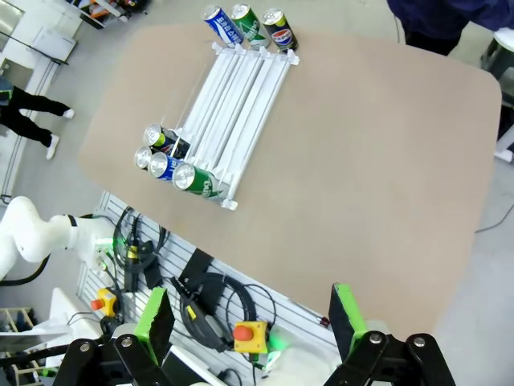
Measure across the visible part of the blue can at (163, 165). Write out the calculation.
Actual size ≈ 4.7 cm
Edges: (158, 177), (168, 155)
Size in the image = √((168 - 158)² + (177 - 155)²) = 24 px
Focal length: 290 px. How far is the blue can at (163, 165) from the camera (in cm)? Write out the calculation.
Distance = focal length · actual size / size in the image = 290 · 4.7 / 24 = 56.8 cm
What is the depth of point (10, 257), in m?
0.611
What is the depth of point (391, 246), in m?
0.489
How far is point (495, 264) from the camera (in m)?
1.046
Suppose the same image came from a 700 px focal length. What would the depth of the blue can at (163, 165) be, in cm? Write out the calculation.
Distance = focal length · actual size / size in the image = 700 · 4.7 / 24 = 137.1 cm
